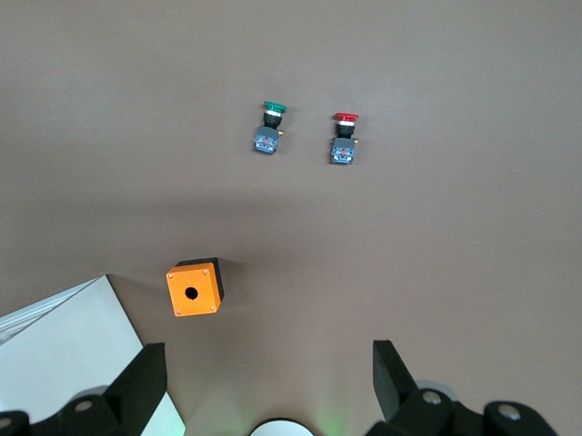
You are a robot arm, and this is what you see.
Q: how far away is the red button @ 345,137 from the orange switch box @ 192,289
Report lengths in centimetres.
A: Approximately 35.5 centimetres
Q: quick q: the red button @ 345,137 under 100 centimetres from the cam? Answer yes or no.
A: Yes
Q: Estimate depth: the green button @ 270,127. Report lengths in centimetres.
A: Approximately 56.6 centimetres
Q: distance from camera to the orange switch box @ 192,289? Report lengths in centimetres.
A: Approximately 59.1 centimetres
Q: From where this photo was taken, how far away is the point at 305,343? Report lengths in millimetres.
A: Approximately 663 millimetres
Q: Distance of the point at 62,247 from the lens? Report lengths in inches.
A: Approximately 25.0 inches
